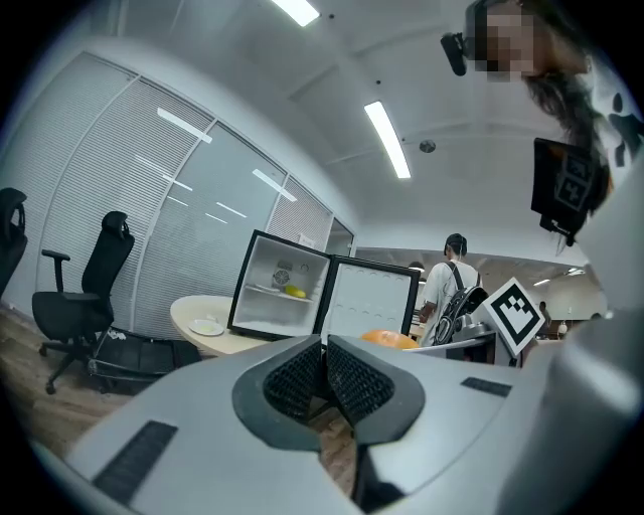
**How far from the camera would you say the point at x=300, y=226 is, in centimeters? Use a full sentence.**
The distance between the lens and the point at x=300, y=226 is 211.3 cm.

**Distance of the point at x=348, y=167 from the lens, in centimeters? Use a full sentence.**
The range from the camera to the point at x=348, y=167 is 277.6 cm.

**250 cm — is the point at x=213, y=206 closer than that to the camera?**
Yes.

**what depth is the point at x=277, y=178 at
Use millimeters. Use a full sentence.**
In this image, the depth of the point at x=277, y=178 is roughly 1763 mm.

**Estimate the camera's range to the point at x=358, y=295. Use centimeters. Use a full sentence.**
In camera coordinates, the point at x=358, y=295 has a depth of 65.6 cm.

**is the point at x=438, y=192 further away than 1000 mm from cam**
Yes.

